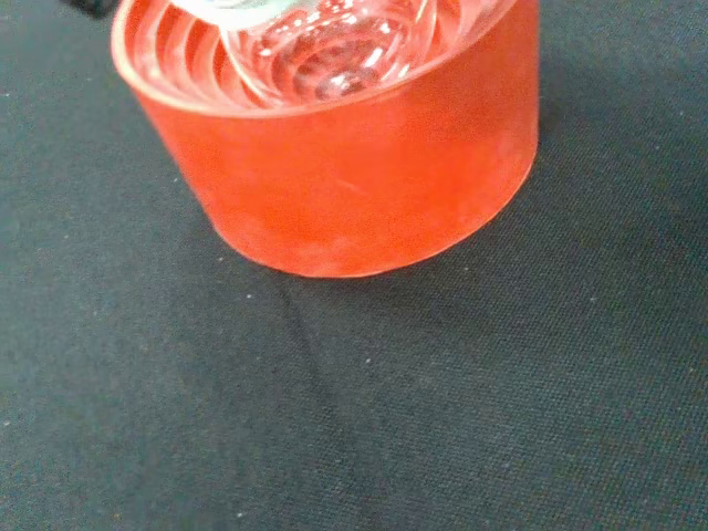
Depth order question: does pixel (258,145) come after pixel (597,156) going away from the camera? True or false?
false
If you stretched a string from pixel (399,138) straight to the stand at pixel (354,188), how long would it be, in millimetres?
About 14 mm apart.
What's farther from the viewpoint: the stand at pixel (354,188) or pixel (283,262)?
It would be pixel (283,262).
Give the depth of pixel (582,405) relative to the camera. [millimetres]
Pixel (582,405) sits about 128 mm away.
